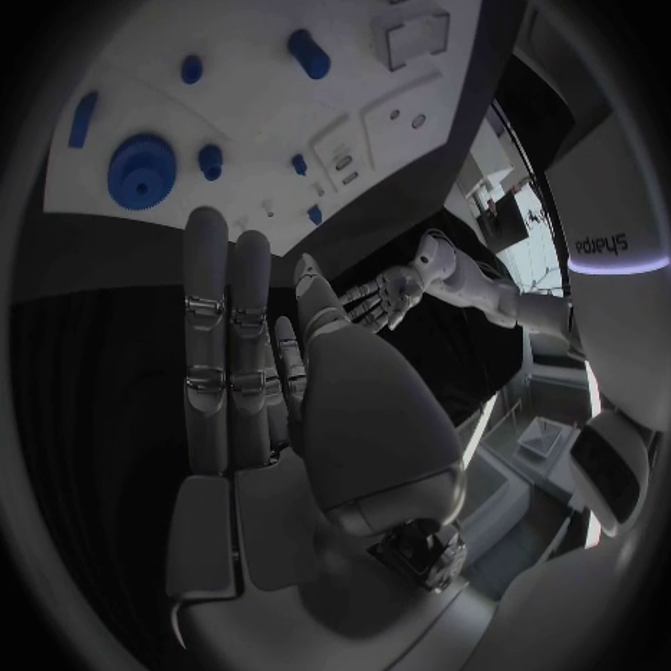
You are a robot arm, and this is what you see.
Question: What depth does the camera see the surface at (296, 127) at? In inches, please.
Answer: About 5.8 inches

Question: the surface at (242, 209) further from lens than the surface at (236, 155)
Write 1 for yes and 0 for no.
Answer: 1

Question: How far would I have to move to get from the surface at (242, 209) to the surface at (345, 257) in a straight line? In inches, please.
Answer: About 19.1 inches

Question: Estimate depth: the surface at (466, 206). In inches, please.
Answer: About 51.8 inches

